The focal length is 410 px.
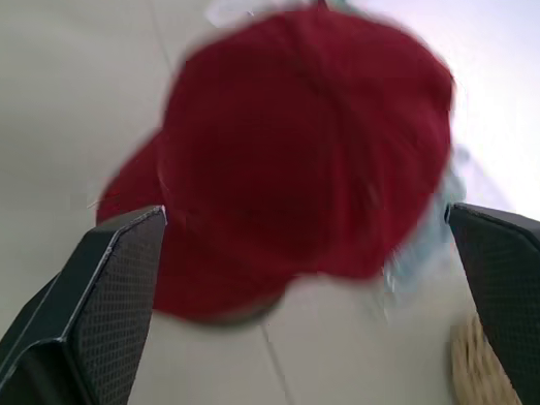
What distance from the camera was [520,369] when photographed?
0.08m

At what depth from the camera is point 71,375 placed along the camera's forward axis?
58mm

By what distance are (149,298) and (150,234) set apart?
0.56 inches

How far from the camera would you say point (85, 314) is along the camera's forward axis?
5.9 cm

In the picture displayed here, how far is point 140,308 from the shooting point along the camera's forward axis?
8.3 cm

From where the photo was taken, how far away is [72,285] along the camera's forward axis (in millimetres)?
62

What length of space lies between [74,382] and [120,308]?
1.5 centimetres

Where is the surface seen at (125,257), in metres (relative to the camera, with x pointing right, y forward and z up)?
(-0.026, 0.073, -0.010)

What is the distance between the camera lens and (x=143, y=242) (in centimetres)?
8.4

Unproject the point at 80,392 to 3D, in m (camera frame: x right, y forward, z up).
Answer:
(-0.029, 0.060, -0.029)

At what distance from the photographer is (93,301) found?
61 mm

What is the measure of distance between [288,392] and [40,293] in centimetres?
30.0

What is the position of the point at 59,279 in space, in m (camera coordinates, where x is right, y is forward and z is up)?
(-0.034, 0.063, -0.012)

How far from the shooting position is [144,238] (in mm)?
85

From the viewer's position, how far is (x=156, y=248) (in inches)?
3.72
